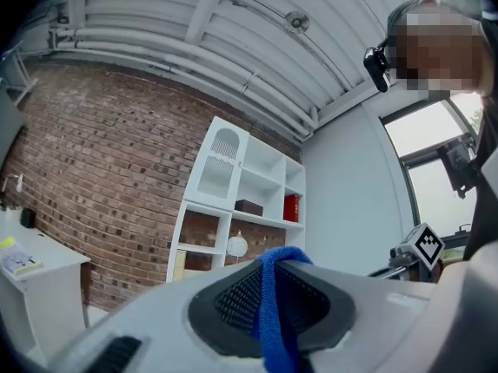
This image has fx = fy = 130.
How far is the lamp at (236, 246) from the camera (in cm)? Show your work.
Real size ≈ 12.8 cm
Edges: (230, 254), (244, 239)
Size in pixels = √((244 − 230)² + (254 − 239)²) = 21 px
Depth = focal length × real size ÷ size in pixels = 130 × 12.8 ÷ 21 = 79.2 cm
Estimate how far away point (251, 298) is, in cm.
8.8
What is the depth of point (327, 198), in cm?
139.9
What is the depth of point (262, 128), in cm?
157.6
